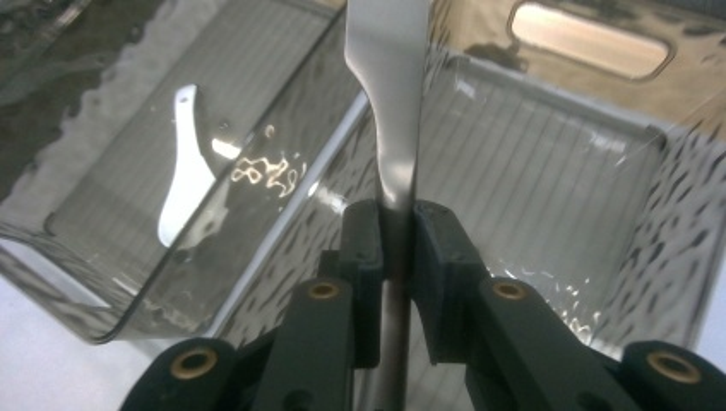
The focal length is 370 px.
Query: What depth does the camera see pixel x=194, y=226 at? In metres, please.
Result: Its depth is about 0.167 metres.
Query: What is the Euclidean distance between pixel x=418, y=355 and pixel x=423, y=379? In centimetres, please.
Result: Around 1.3 centimetres.
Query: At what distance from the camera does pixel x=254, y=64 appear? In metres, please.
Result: The camera is 0.285 metres from pixel x=254, y=64.
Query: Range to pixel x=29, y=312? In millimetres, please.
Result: It's about 243 millimetres away.
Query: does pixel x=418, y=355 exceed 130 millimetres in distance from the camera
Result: yes
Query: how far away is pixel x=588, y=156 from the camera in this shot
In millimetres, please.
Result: 233 millimetres.
